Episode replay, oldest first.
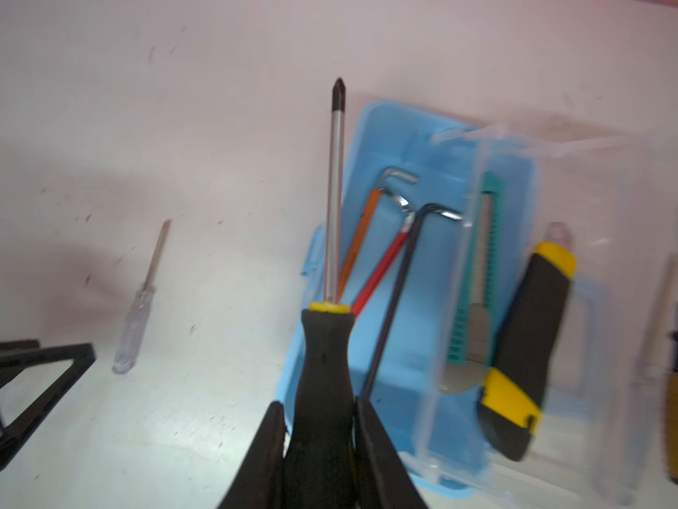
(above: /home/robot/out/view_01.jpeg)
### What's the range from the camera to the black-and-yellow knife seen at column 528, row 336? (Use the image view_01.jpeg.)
About 20.8 cm from the camera.

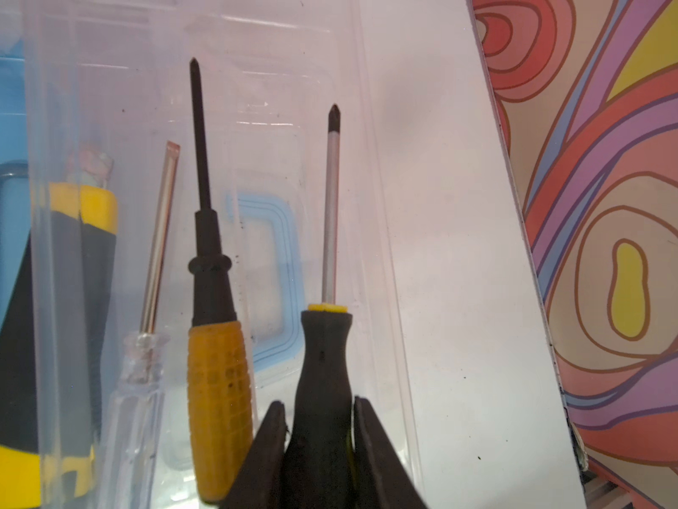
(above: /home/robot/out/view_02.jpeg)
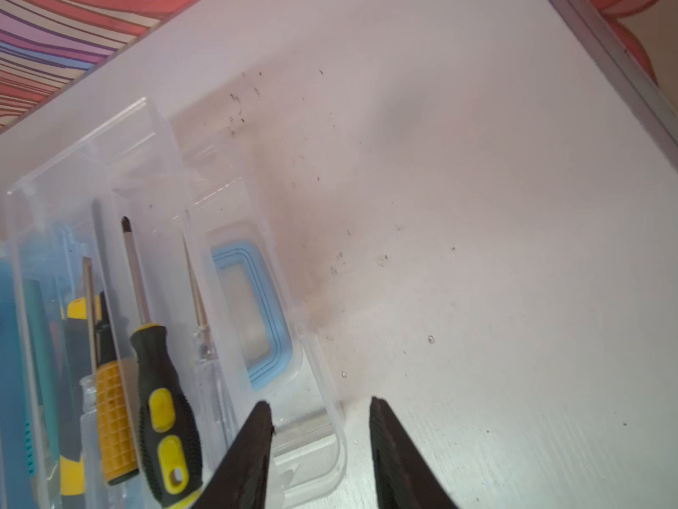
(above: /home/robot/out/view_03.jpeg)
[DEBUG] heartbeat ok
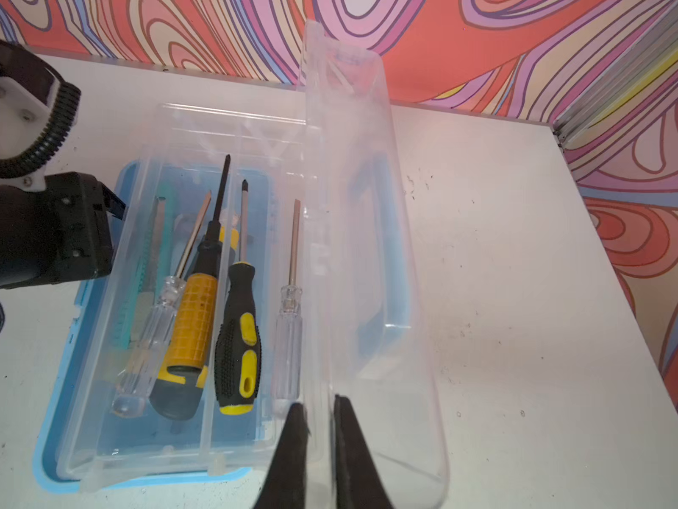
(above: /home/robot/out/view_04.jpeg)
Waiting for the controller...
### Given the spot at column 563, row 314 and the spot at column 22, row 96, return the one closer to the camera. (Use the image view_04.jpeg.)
The spot at column 22, row 96 is closest.

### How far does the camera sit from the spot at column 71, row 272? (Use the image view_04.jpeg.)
17.5 cm.

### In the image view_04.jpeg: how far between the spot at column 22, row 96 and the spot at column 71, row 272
They're about 10.9 cm apart.

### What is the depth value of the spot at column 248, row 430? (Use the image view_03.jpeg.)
7.6 cm.

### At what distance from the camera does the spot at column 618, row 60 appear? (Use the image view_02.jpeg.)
Roughly 29.2 cm.

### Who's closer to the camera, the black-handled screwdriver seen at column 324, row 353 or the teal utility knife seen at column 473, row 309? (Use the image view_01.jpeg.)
I'd say the black-handled screwdriver.

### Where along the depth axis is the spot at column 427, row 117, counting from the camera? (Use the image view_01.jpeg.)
About 25.9 cm from the camera.

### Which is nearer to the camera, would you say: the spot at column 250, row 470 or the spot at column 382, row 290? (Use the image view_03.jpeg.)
That's the spot at column 250, row 470.

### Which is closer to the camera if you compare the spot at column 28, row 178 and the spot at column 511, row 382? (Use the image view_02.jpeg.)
The spot at column 28, row 178 sits closer.

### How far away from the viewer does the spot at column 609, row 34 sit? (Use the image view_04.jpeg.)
Roughly 47.8 cm.

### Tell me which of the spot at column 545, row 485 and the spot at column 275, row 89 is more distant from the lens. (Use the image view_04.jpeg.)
The spot at column 275, row 89, by depth.

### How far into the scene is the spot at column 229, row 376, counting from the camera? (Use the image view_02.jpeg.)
9.9 cm, roughly.

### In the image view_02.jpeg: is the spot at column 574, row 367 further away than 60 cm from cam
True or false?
False

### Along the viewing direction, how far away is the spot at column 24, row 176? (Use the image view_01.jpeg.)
29.5 cm, roughly.

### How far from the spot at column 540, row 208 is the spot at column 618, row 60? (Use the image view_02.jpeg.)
My estimate is 14.8 cm.

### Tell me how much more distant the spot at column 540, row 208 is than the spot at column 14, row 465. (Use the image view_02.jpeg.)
Something like 28.1 cm.

